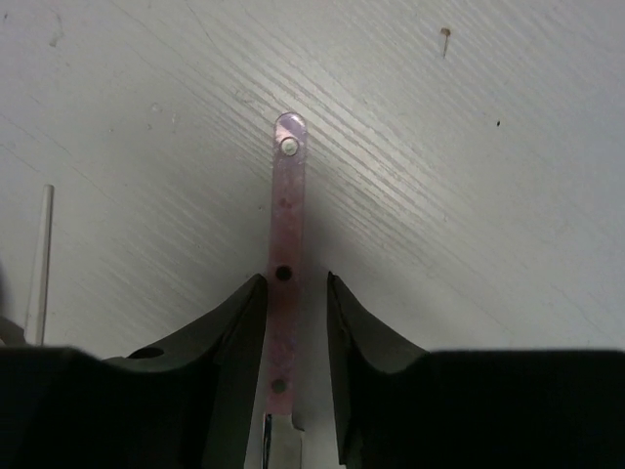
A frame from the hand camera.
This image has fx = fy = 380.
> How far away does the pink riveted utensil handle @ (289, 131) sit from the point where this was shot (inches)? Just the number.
5.6
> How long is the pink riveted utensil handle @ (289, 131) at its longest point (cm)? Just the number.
12.2
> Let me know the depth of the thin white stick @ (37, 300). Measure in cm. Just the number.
15.0
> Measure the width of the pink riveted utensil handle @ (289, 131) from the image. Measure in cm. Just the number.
1.2
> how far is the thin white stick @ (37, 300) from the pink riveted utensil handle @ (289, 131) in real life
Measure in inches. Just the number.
4.7
